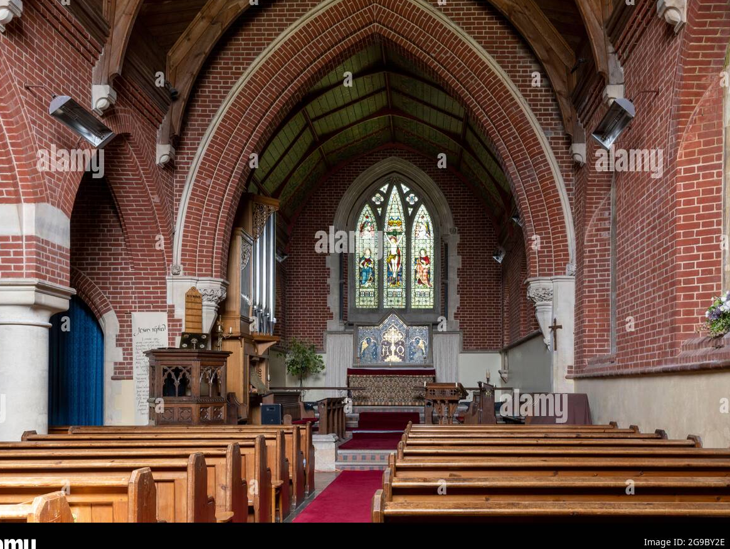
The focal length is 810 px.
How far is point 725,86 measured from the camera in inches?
263

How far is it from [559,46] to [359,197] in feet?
31.2

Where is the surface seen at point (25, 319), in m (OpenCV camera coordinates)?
(-3.03, 0.40, 7.12)

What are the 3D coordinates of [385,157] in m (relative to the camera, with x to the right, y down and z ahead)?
(0.50, -2.86, 19.76)

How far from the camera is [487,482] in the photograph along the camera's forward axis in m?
3.13

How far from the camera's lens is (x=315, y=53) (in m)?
11.7

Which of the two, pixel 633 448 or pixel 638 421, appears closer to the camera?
pixel 633 448

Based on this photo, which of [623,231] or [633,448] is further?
[623,231]

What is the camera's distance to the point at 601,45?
8.99 meters

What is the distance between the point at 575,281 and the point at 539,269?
54 cm

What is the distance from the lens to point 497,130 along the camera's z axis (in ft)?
37.9

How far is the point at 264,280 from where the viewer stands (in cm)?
1504

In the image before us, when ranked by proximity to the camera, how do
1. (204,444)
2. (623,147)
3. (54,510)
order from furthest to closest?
(623,147) > (204,444) > (54,510)

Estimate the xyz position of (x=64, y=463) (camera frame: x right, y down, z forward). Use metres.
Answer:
(-1.49, 0.94, 3.99)

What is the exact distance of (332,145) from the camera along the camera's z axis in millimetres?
18526

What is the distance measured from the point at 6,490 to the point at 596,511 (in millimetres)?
2148

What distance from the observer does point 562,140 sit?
447 inches

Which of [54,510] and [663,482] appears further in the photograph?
[663,482]

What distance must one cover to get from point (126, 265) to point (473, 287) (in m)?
10.1

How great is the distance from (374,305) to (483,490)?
16875 millimetres

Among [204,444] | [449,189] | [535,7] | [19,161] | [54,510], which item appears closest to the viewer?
[54,510]

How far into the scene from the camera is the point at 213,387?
10490 mm

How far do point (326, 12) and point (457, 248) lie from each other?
30.0 ft
